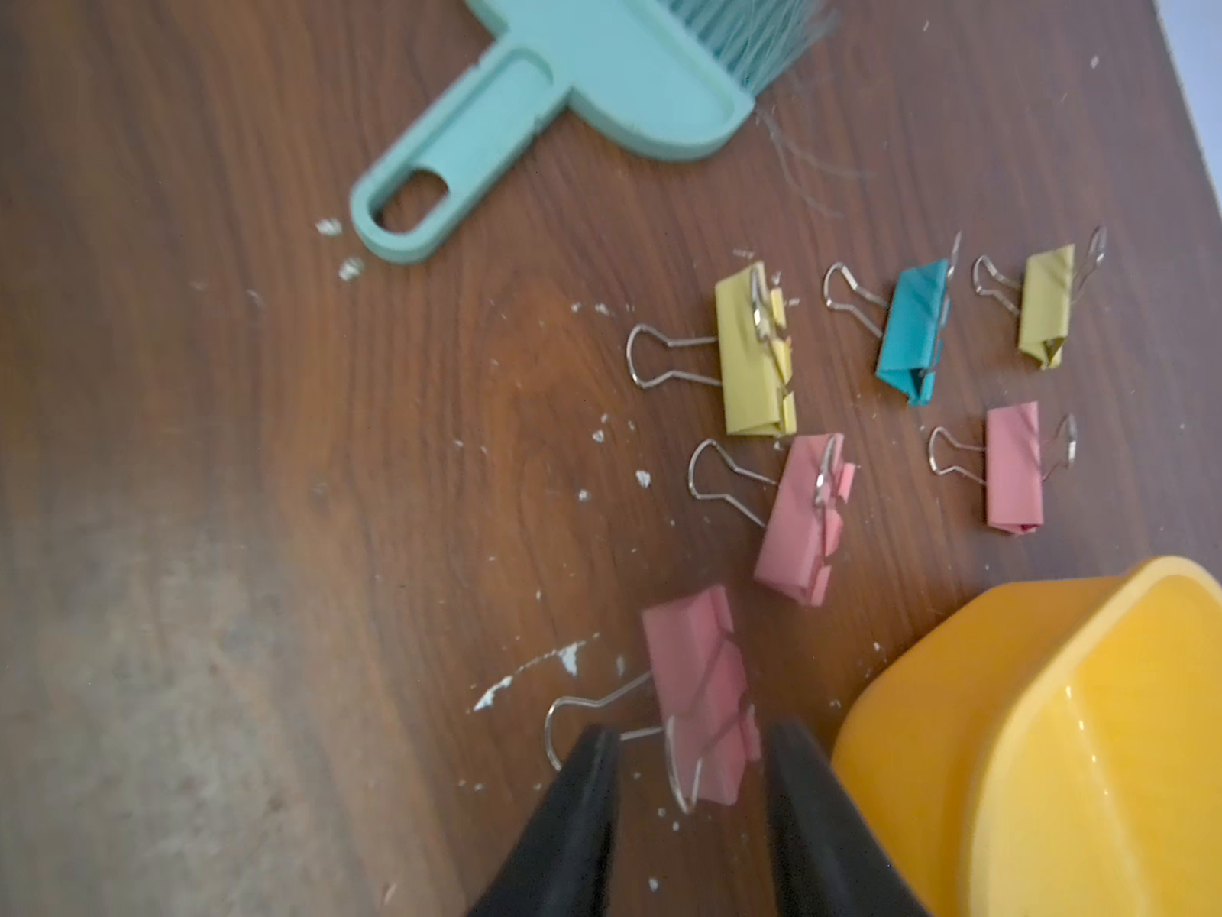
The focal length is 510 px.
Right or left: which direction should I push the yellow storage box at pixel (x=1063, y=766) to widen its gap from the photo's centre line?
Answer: right
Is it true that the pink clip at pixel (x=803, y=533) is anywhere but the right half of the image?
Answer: no
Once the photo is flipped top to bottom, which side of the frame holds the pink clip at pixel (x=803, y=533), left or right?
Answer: right
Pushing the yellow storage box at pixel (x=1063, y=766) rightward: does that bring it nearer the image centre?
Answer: no
